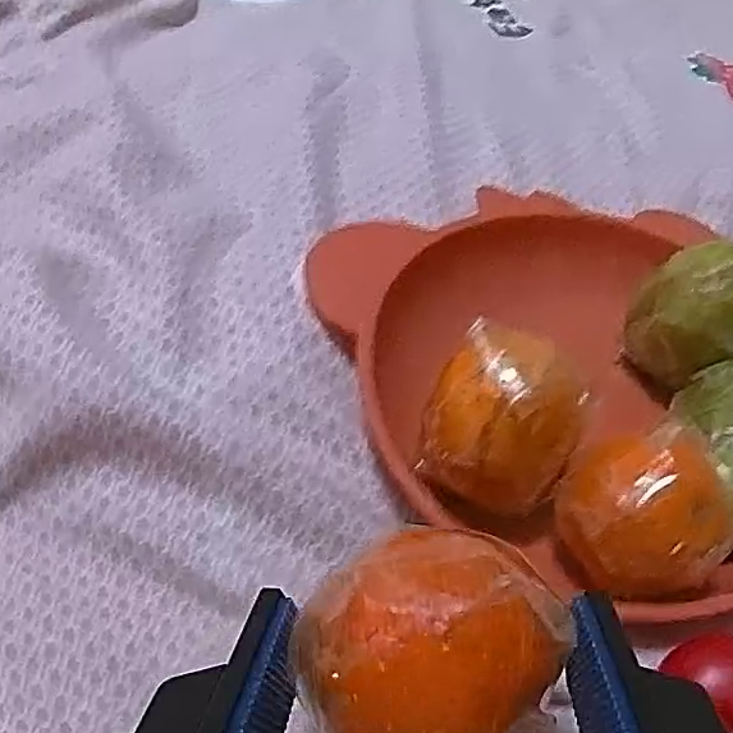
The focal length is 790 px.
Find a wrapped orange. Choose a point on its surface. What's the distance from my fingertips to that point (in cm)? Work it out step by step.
Where the fingertips would meet: at (426, 631), depth ≈ 13.1 cm
Wrapped orange: at (430, 664), depth ≈ 10.0 cm
Ahead = object depth − fingertip depth = 10.0 − 13.1 = -3.1 cm
Right of the fingertips ≈ 0.1 cm
Down from the fingertips ≈ -0.4 cm
Straight-line distance = √(ahead² + right² + down²) = √((-3.1)² + 0.1² + (-0.4)²) = 3.1 cm
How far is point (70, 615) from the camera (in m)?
0.152
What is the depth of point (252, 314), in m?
0.202
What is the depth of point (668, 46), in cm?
40.2
